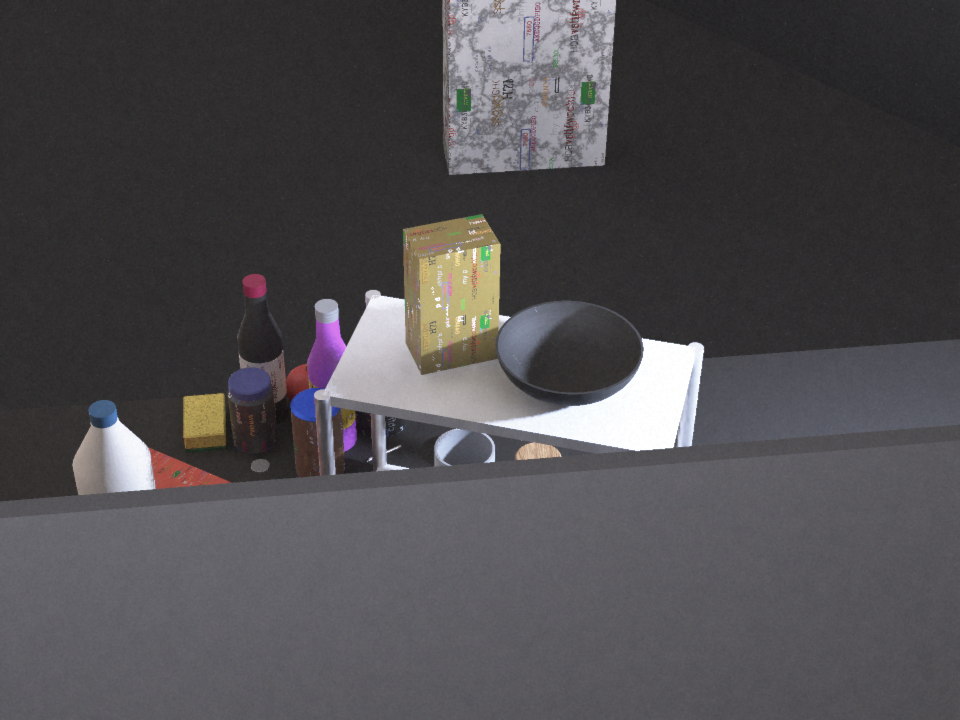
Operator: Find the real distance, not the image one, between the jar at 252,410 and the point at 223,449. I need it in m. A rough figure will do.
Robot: 0.1 m
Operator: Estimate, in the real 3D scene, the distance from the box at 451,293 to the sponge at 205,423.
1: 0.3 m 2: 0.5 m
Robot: 2
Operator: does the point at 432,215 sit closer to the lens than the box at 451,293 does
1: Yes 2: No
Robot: 2
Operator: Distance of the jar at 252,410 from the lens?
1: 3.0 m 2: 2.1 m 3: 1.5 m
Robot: 2
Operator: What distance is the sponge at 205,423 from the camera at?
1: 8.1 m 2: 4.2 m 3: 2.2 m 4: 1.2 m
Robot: 3
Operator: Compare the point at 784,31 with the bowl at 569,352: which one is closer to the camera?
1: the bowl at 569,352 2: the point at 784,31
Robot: 1
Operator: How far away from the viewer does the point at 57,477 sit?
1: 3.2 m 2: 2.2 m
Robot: 2
